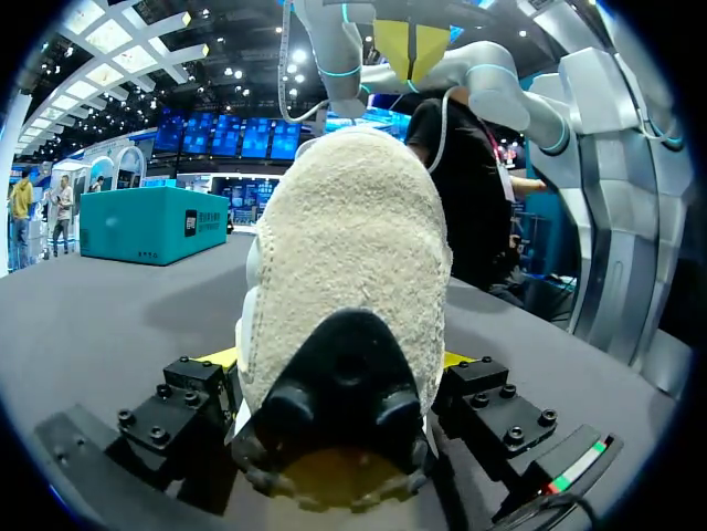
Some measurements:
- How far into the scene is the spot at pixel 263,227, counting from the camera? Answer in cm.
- Its depth is about 7.0 centimeters.
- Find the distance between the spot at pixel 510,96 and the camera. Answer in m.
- It's roughly 0.278 meters from the lens.
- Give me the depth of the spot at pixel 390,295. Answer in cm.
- 6.2 centimeters or so.
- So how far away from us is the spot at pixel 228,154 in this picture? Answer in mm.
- It's about 4670 millimeters away.
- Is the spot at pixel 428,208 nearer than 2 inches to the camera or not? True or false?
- false
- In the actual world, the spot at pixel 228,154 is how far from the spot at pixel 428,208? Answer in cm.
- Roughly 603.9 centimeters in a straight line.
